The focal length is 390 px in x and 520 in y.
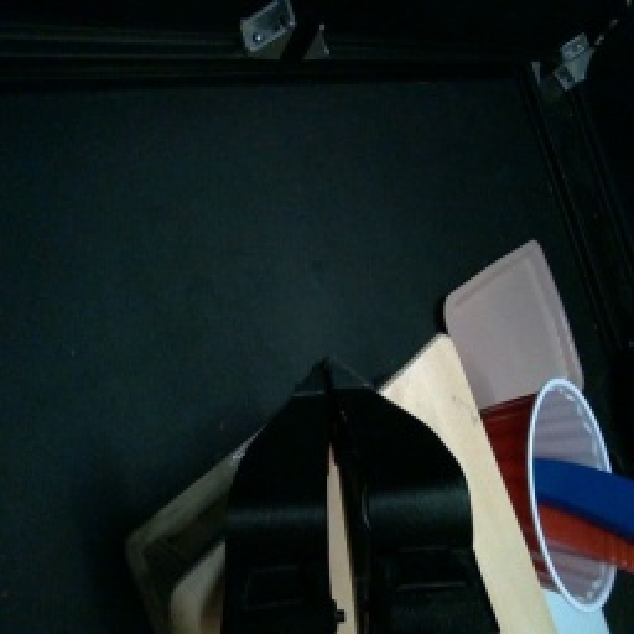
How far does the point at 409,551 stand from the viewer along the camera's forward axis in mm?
71

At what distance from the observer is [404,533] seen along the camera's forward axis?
0.231ft

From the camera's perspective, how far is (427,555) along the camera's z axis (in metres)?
0.07

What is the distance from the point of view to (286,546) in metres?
0.07
